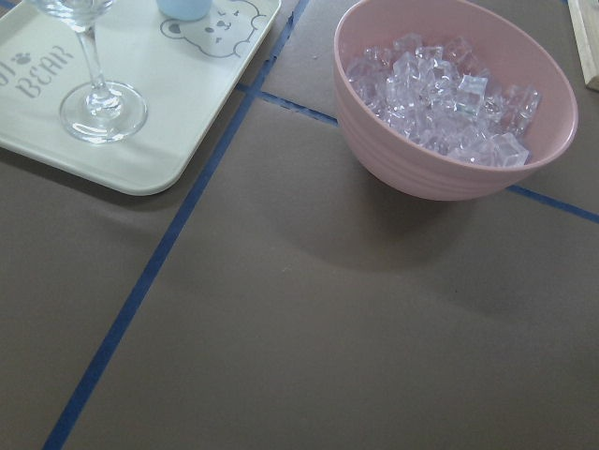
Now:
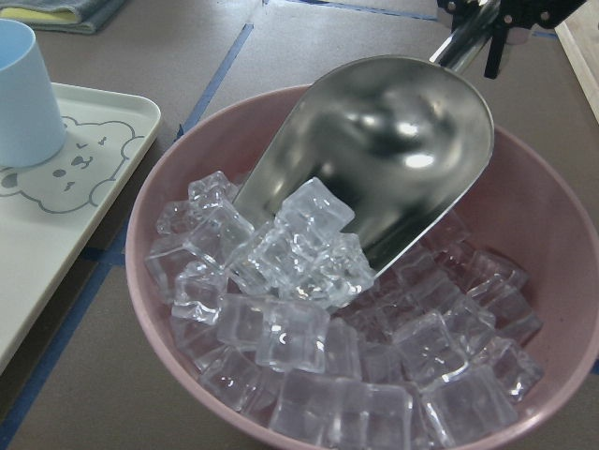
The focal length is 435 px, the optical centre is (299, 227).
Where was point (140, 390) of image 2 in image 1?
[284, 167]
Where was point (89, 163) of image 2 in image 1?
[229, 27]
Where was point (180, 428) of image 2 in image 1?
[310, 189]
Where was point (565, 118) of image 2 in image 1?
[560, 60]
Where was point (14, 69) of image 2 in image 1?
out of view
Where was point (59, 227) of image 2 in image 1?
[217, 66]
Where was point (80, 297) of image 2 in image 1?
[239, 111]
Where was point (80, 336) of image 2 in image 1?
[243, 132]
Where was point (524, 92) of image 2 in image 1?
[536, 37]
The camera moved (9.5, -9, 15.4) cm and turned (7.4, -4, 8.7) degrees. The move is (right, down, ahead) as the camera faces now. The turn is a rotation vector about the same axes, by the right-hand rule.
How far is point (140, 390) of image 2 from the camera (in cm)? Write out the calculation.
In image 1: (284, 167)
Lens distortion: small
Without the rotation = (284, 167) rotated by (-7.4, 4, -8.7) degrees = (310, 224)
Disparity in x = 310 - 140 = 170 px
Pixels from centre = 310 - 299 = 11 px
Depth = (focal length * move right - pixels from centre * move ahead) / disparity = (435 * 9.5 - 11 * 15.4) / 170 = (4132.5 - 169.4) / 170 = 3963.1 / 170 = 23.3 cm
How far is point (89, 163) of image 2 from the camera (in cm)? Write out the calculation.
In image 1: (229, 27)
Lens distortion: small
Without the rotation = (229, 27) rotated by (-7.4, 4, -8.7) degrees = (239, 103)
Disparity in x = 239 - 89 = 150 px
Pixels from centre = 239 - 299 = -60 px
Depth = (focal length * move right - pixels from centre * move ahead) / disparity = (435 * 9.5 - (-60) * 15.4) / 150 = (4132.5 - (-924)) / 150 = 5056.5 / 150 = 33.7 cm
